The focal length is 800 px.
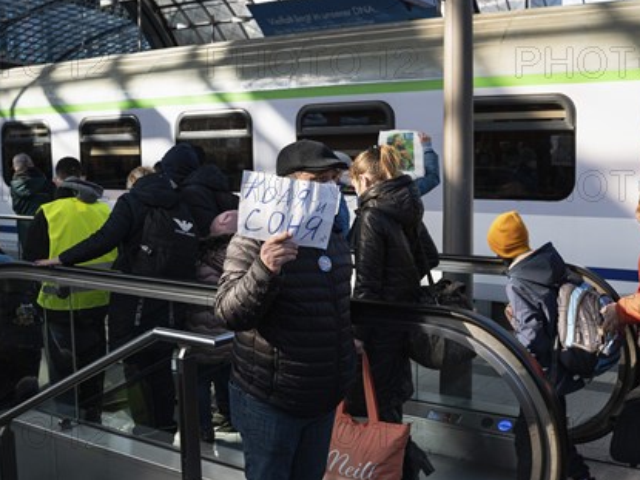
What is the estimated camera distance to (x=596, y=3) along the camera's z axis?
6.64 m

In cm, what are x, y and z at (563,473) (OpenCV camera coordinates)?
(87, 83, 281)

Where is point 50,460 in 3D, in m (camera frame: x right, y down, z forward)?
(-1.46, 1.19, 4.40)

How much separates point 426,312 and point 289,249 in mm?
809

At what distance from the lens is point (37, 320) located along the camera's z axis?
4.84 meters

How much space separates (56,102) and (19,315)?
20.7ft

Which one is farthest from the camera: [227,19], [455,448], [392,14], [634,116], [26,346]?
[227,19]

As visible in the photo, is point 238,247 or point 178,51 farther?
point 178,51

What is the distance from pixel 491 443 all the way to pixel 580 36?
4009 mm

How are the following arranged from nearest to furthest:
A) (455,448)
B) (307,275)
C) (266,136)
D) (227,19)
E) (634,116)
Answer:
(307,275) → (455,448) → (634,116) → (266,136) → (227,19)

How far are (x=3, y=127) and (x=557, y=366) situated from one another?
9.91 meters

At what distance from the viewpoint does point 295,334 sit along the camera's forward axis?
8.94 feet

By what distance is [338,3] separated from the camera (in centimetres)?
1497

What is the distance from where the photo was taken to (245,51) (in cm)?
858

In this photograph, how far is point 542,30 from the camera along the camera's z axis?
678cm

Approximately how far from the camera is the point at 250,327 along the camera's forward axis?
2.69m

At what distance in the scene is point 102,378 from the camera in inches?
155

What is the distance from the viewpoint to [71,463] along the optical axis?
14.4ft

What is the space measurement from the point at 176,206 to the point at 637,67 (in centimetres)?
400

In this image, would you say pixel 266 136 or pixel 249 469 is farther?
pixel 266 136

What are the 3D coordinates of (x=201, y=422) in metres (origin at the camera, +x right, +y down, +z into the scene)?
(-0.52, 0.80, 3.53)

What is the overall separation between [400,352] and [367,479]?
570mm

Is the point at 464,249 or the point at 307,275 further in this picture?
the point at 464,249
